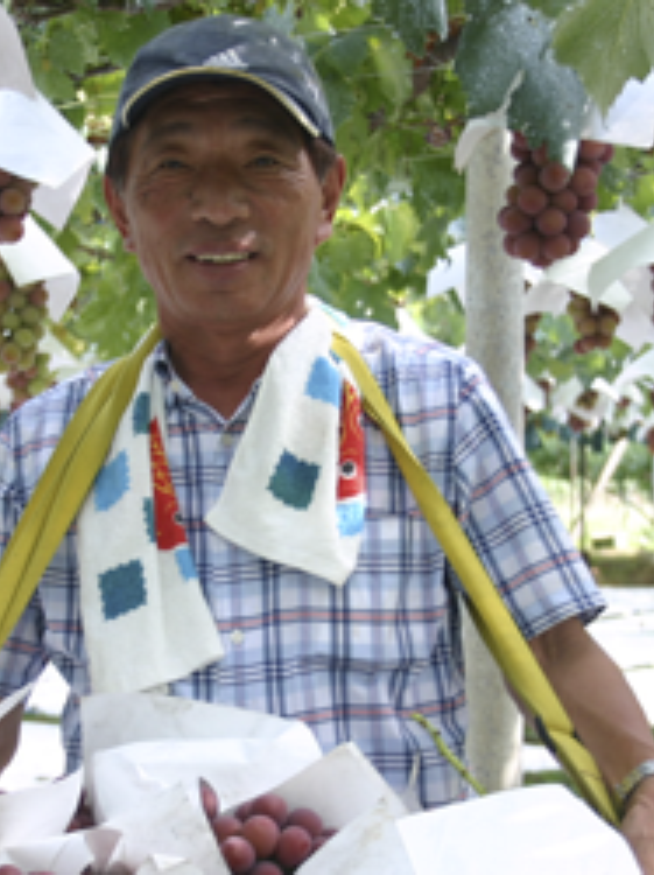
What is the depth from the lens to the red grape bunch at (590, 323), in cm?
349.2
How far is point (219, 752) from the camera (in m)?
1.378
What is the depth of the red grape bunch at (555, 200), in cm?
253.1
